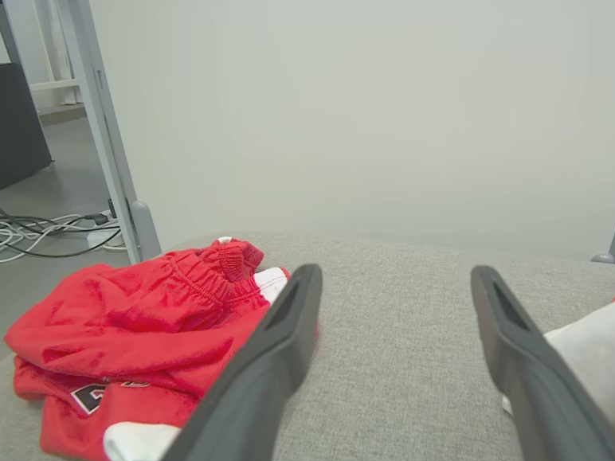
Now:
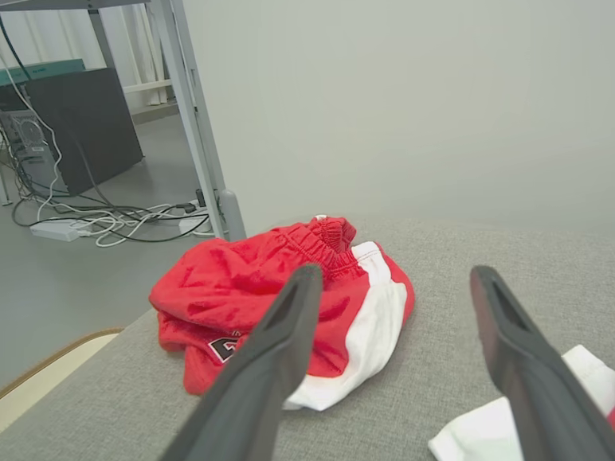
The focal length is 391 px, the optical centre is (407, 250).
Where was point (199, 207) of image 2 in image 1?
[111, 218]
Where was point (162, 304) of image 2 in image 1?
[16, 348]
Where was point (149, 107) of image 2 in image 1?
[62, 107]
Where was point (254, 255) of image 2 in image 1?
[137, 286]
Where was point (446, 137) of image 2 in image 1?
[373, 153]
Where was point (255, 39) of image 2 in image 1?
[169, 42]
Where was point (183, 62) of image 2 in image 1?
[89, 63]
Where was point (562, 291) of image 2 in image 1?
[470, 318]
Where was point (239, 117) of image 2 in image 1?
[152, 124]
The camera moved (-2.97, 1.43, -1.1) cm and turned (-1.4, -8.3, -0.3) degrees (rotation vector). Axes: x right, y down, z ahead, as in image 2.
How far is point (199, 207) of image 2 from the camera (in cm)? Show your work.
In image 1: (111, 218)
Lens distortion: small
With the camera's turn undone = (111, 218) rotated by (1.4, 8.3, 0.3) degrees = (191, 210)
Parallax in x = 191 - 199 = -8 px, too small to triangulate
Depth ~ 138.3 cm
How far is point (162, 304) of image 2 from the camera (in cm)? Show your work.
In image 1: (16, 348)
Lens distortion: too large to triangulate
Depth ~ 26.3 cm
